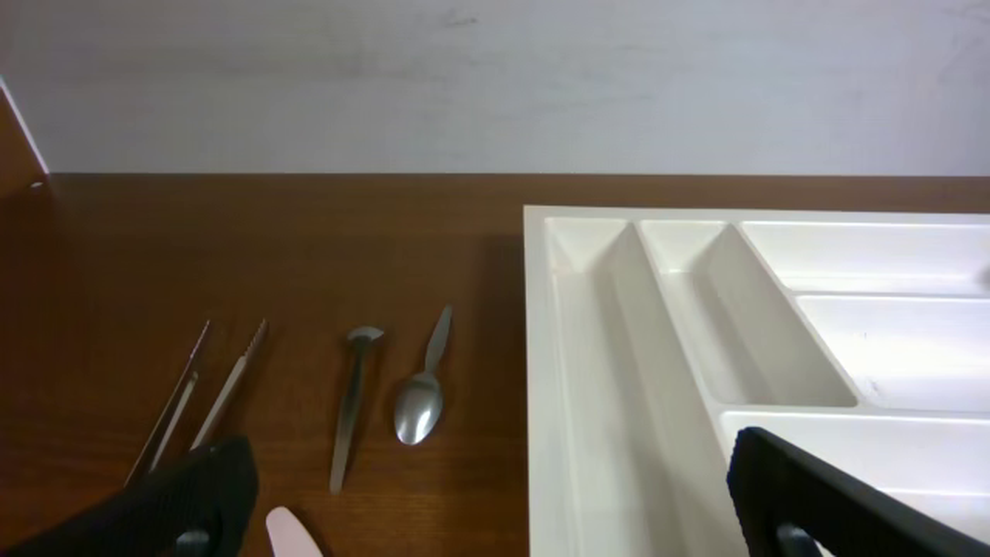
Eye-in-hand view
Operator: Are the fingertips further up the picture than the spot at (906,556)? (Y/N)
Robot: Y
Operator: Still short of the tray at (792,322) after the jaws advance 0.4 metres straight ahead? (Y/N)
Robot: N
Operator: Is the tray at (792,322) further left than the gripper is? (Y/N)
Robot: N
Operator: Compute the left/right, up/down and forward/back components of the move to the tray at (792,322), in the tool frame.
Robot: right 0.191 metres / down 0.094 metres / forward 0.206 metres
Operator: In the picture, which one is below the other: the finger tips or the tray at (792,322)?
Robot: the finger tips
